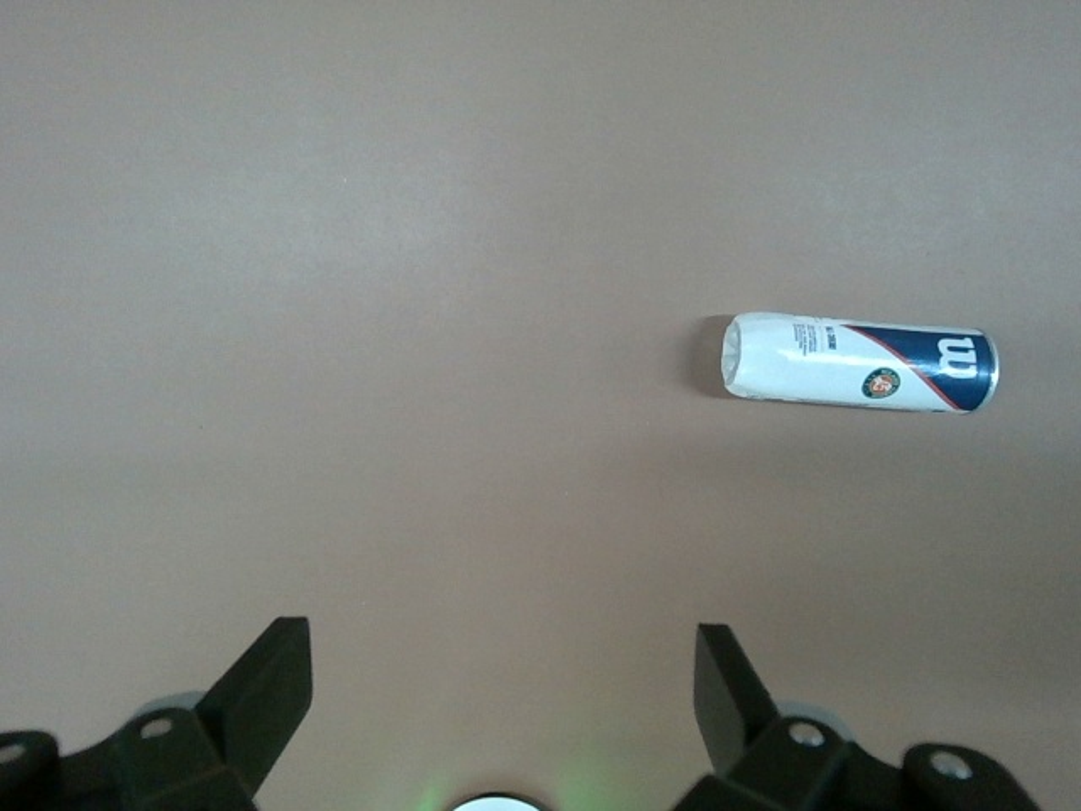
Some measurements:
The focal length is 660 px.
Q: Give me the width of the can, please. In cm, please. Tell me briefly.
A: About 7.0 cm across.
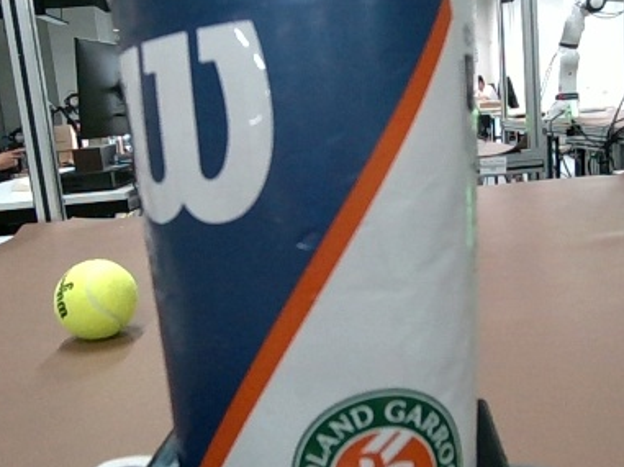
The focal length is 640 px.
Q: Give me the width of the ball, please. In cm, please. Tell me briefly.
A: About 6.7 cm across.
